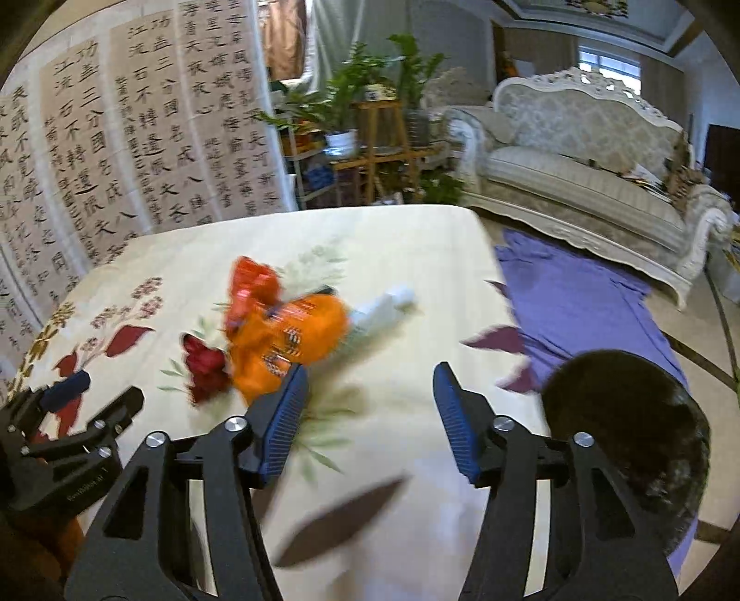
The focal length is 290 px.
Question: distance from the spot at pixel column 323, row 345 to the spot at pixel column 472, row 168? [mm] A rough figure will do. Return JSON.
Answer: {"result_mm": 1683}

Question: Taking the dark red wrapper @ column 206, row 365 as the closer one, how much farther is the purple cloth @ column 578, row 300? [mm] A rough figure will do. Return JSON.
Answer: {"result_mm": 870}

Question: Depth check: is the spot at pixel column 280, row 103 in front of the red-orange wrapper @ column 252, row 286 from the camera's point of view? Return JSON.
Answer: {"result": false}

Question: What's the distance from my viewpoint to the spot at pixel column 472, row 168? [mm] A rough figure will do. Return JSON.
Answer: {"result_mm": 1505}

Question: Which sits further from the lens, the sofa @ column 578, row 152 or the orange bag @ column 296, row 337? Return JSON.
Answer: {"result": "sofa"}

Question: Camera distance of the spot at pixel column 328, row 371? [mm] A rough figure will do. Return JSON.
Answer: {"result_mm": 198}

